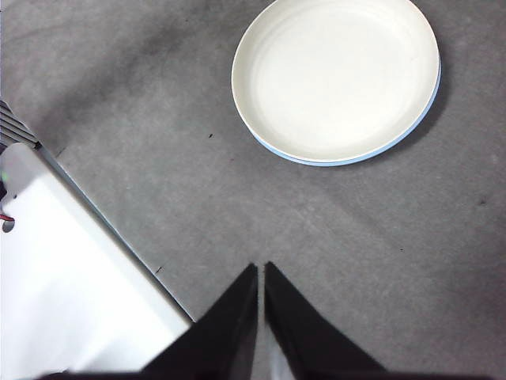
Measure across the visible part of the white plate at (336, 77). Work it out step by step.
True size ≈ 20.3 cm
Opposite edges: (232, 82), (438, 82)
Apparent size = 438 − 232 = 206 px
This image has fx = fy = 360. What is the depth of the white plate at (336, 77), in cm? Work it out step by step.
Distance from the camera = focal length × true size ÷ apparent size = 360 × 20.3 ÷ 206 = 35.5 cm
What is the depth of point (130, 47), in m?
0.491
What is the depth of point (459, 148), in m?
0.327
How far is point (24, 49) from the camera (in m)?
0.556
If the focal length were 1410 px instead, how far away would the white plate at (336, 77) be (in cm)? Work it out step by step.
Distance from the camera = focal length × true size ÷ apparent size = 1410 × 20.3 ÷ 206 = 138.9 cm
